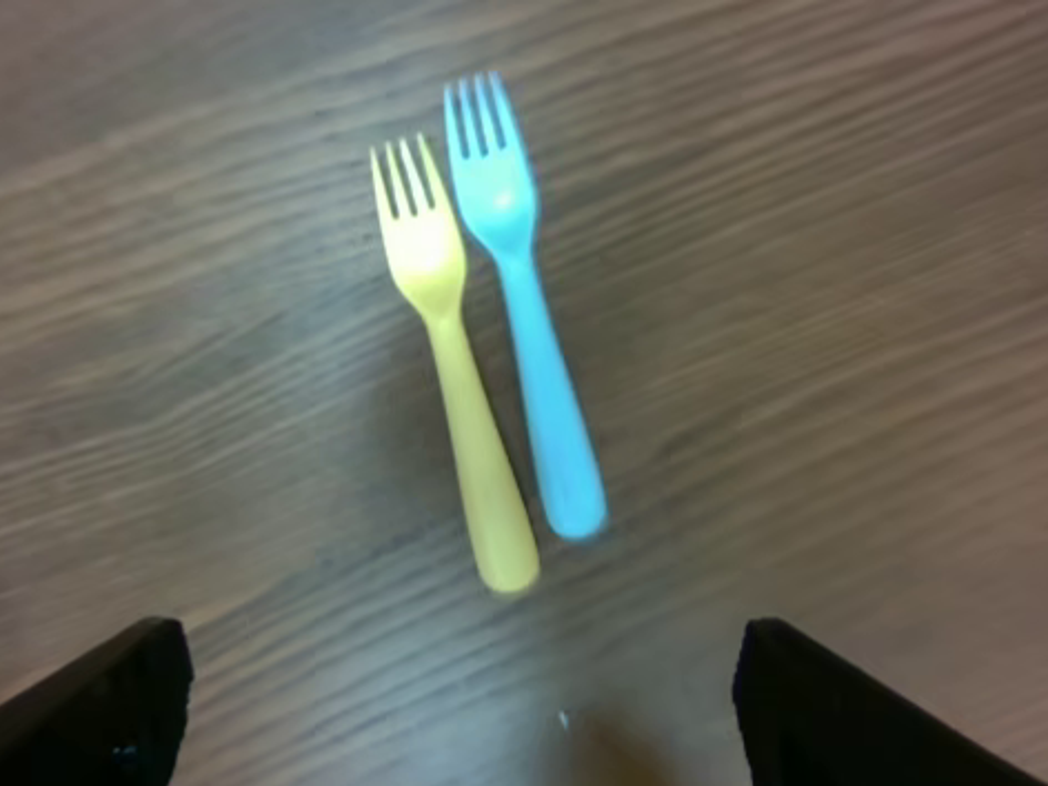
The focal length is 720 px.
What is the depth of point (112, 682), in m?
0.077
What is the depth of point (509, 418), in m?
0.257
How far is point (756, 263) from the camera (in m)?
0.250
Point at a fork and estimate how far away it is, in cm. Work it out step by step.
Location: (425, 254)
Opposite edges: (399, 150), (510, 591)
Size in pixels = √((510 - 399)² + (591 - 150)²) = 455 px
Physical size ≈ 16.0 cm
Distance = focal length × physical size / size in pixels = 720 × 16.0 / 455 = 25.3 cm
